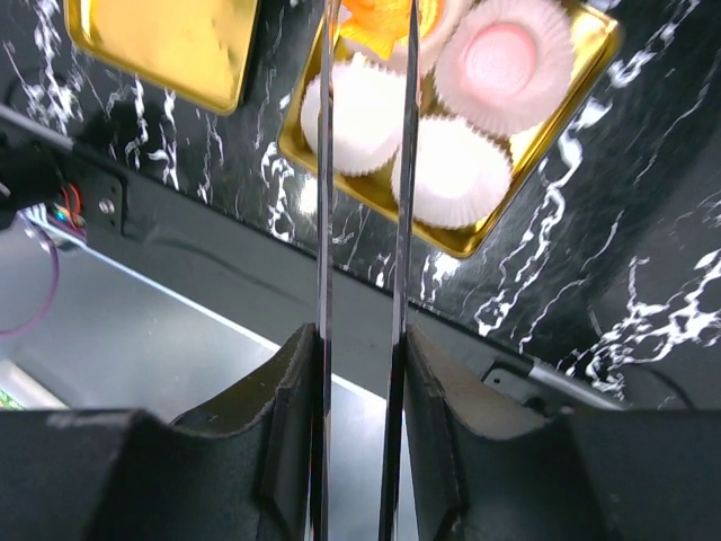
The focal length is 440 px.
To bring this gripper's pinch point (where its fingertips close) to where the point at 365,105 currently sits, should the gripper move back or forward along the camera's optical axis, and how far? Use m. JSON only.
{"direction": "forward", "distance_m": 0.172}

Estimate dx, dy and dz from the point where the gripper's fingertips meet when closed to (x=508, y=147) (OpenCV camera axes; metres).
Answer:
(0.101, -0.108, 0.154)

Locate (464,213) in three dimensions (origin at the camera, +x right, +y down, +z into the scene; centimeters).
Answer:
(7.6, -4.7, 33.7)

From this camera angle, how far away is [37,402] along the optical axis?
68.1 centimetres

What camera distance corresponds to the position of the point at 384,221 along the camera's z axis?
387 mm

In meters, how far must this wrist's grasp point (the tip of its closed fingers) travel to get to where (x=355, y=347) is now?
0.31

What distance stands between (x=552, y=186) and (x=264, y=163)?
245 mm

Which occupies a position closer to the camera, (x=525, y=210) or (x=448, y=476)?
(x=448, y=476)

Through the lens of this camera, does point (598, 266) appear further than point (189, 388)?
No

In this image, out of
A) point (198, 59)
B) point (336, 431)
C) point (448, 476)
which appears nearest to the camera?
point (448, 476)

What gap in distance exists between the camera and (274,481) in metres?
0.07

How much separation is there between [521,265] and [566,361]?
0.10 m

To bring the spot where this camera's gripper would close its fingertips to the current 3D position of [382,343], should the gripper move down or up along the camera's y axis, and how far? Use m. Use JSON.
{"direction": "down", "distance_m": 0.048}

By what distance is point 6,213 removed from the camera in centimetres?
41.2

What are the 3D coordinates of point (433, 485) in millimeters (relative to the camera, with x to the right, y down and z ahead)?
(12, 36, 74)

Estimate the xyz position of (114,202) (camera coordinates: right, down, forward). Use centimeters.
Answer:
(-26.6, -7.8, 46.5)

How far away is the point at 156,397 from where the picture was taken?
0.61 metres

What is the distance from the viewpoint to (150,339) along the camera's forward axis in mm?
555

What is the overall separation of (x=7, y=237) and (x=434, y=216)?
0.55 meters

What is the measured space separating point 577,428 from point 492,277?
0.36 m

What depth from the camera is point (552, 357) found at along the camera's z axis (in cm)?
39.5

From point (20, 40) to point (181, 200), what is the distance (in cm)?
21.2

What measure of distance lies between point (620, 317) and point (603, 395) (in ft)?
0.27

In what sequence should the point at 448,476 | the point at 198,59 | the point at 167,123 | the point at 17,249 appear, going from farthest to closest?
the point at 17,249
the point at 167,123
the point at 198,59
the point at 448,476

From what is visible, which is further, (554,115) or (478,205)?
(478,205)

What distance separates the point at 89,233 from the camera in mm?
504

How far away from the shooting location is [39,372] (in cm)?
67.4
